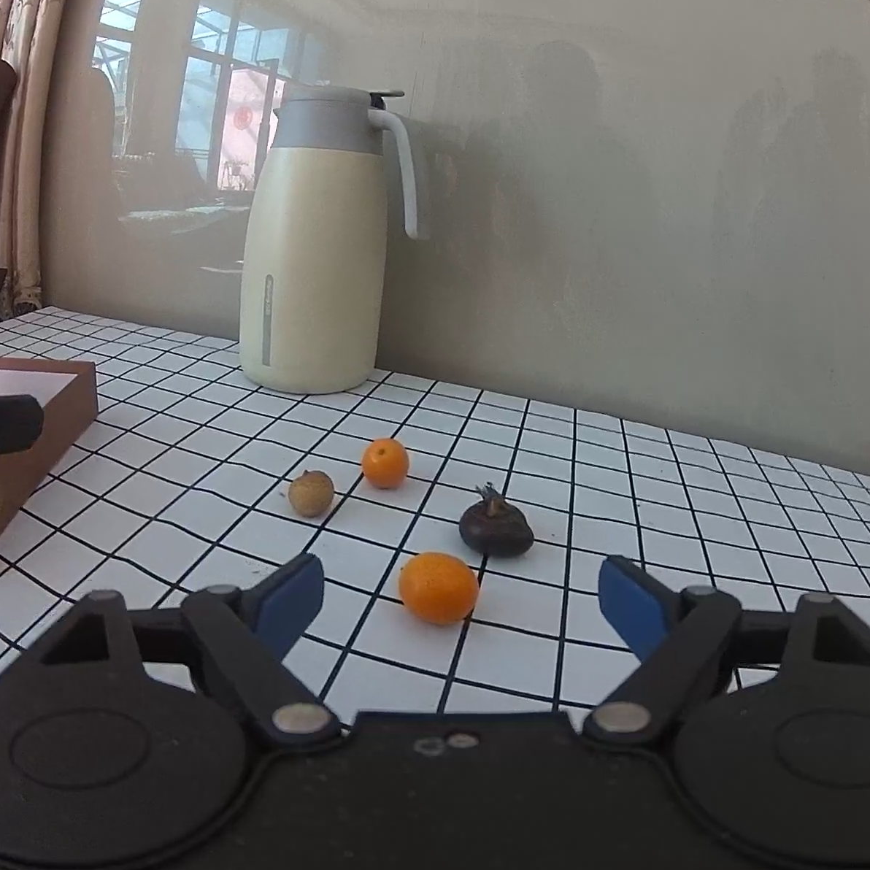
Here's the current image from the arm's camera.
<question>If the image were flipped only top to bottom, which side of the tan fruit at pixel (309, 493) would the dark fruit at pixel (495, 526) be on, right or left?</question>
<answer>Right.</answer>
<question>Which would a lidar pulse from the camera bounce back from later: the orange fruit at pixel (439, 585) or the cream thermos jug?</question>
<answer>The cream thermos jug.</answer>
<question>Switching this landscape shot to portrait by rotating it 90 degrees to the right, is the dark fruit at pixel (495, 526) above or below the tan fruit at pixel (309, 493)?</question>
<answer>Below.</answer>
